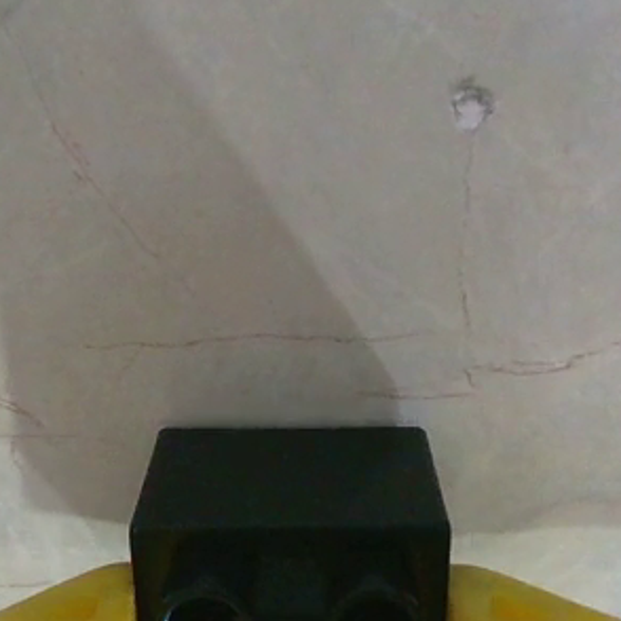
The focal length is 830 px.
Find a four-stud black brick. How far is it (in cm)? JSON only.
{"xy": [292, 605], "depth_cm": 8.3}
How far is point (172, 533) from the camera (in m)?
0.080
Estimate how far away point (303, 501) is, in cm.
8.4
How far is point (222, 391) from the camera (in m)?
0.098
